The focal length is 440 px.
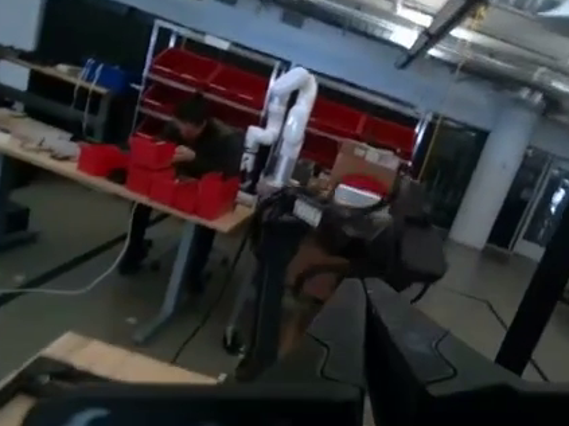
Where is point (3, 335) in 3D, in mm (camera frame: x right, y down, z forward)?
(-1318, 580, 2155)

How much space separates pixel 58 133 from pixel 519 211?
4.864 m

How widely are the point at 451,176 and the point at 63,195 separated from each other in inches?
160.89

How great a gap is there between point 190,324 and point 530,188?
4.399 m

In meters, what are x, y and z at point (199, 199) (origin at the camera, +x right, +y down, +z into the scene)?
(-0.399, -0.062, 2.140)

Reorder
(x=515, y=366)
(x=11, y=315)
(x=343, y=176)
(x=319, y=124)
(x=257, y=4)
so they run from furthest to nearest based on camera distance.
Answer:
(x=257, y=4) > (x=319, y=124) > (x=343, y=176) > (x=11, y=315) > (x=515, y=366)

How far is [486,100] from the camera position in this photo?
16.040 feet

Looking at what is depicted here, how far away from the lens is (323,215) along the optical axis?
0.570m

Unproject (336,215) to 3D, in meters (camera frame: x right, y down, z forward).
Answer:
(0.062, 0.003, 0.506)

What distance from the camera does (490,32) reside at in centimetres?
420.2

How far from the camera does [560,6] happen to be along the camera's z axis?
3.234 m

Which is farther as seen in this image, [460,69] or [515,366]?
[460,69]

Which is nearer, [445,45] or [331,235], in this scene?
[331,235]

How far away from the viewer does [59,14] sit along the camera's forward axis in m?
4.489

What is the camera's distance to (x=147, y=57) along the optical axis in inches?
173.29

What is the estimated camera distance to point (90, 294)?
8.881ft

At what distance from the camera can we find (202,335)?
2548 millimetres

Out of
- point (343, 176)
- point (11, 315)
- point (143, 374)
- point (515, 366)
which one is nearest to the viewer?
point (515, 366)

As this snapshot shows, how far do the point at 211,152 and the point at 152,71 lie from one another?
7.569ft

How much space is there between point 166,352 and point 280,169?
1.124 metres

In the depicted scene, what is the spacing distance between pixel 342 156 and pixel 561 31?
2468mm

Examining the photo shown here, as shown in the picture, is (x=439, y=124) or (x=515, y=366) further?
(x=439, y=124)

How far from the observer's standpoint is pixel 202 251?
9.172ft
